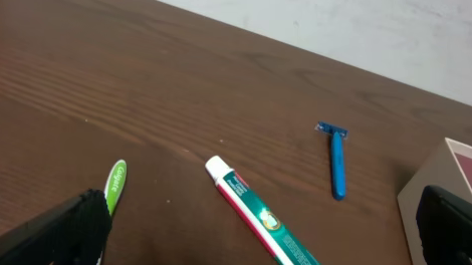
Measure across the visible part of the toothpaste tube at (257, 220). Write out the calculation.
Physical size ~ 2.1 cm
Edges: (250, 227), (269, 210)
Size in pixels = sqrt((269 - 250)**2 + (227 - 210)**2) = 25 px
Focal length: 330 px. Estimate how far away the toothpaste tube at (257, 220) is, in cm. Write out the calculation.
Depth = focal length * physical size / size in pixels = 330 * 2.1 / 25 = 27.7 cm
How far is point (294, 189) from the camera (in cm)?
32.6
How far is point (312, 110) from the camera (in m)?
0.453
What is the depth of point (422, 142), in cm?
47.1
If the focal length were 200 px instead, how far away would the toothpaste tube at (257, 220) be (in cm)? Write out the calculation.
Depth = focal length * physical size / size in pixels = 200 * 2.1 / 25 = 16.8 cm
